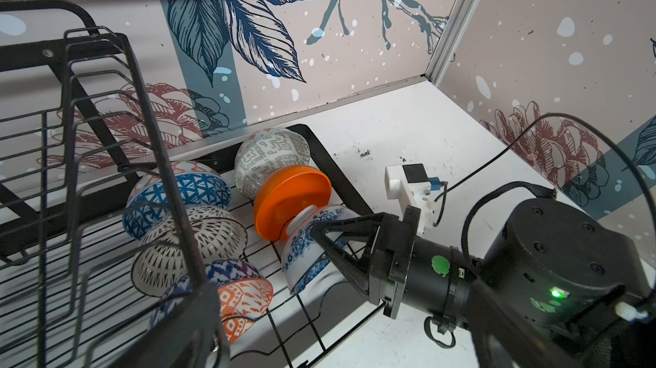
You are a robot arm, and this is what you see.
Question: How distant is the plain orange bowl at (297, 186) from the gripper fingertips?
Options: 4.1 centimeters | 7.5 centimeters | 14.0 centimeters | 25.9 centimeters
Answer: 25.9 centimeters

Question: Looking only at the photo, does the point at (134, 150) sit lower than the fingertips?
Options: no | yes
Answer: no

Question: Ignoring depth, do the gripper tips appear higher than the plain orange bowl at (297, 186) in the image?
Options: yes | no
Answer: no

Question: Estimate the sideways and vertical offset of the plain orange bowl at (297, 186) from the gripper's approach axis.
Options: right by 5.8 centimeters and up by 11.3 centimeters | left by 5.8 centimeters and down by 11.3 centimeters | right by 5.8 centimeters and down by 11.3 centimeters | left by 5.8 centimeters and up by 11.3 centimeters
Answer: left by 5.8 centimeters and down by 11.3 centimeters

